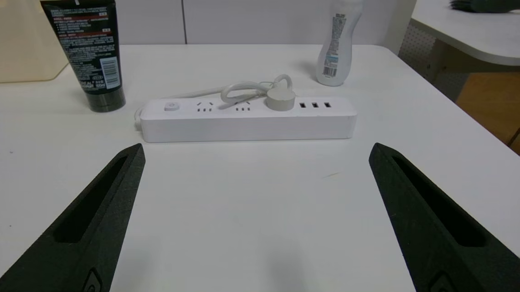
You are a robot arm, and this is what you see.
Need the closer of the power strip and the desk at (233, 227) to the camera. It looks like the desk is nearer.
The length of the power strip is what? 9.4 inches.
I'd like to know the width of the power strip. 2.8 inches or so.
